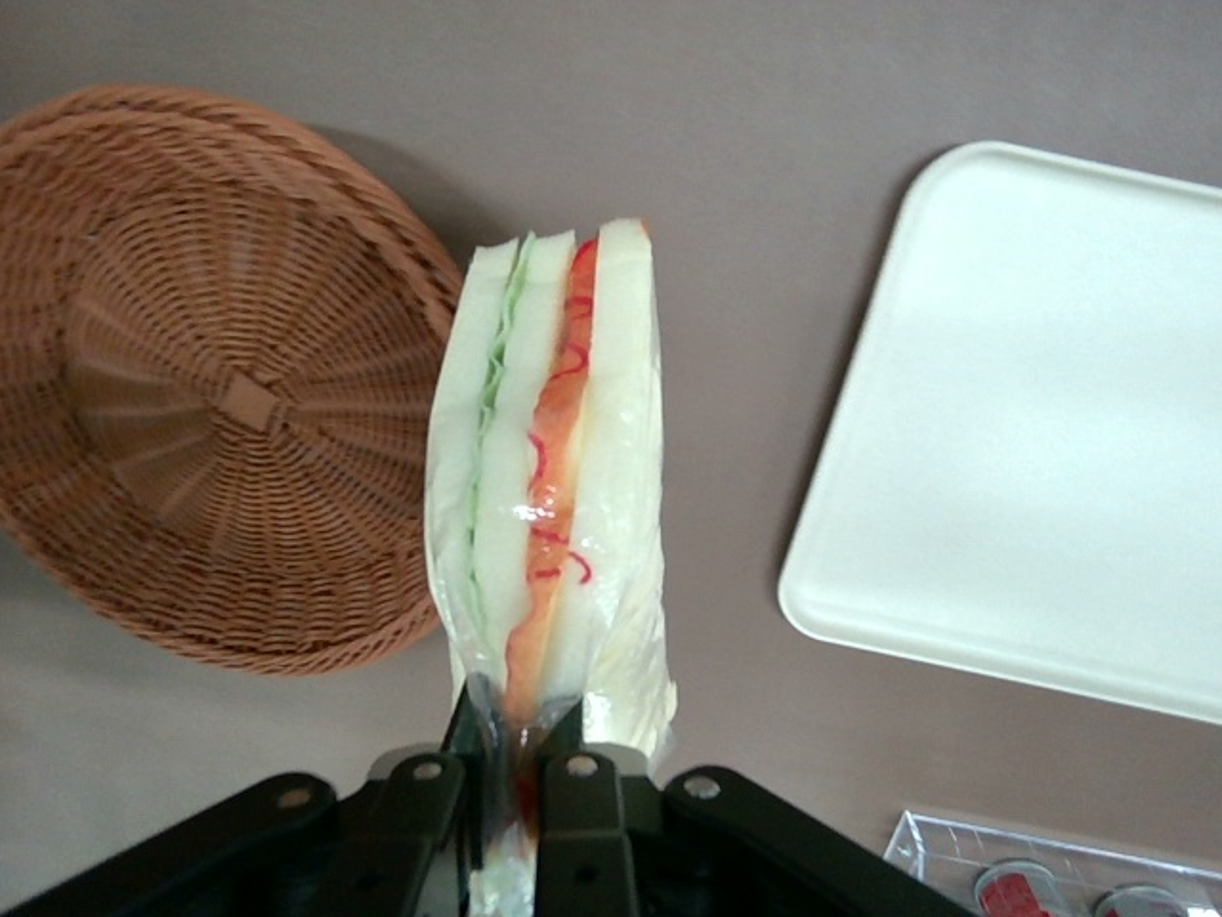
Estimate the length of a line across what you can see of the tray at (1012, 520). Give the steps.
Real size ~ 27.4 cm
Edges: (995, 674), (1103, 166)
Apparent size = sqrt((1103 - 995)**2 + (674 - 166)**2) = 519 px
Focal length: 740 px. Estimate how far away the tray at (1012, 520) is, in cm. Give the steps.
Distance from the camera = focal length * real size / apparent size = 740 * 27.4 / 519 = 39.1 cm
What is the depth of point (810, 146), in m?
0.334
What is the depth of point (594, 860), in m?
0.087
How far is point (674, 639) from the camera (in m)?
0.445
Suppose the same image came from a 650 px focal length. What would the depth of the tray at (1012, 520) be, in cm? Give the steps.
Distance from the camera = focal length * real size / apparent size = 650 * 27.4 / 519 = 34.3 cm
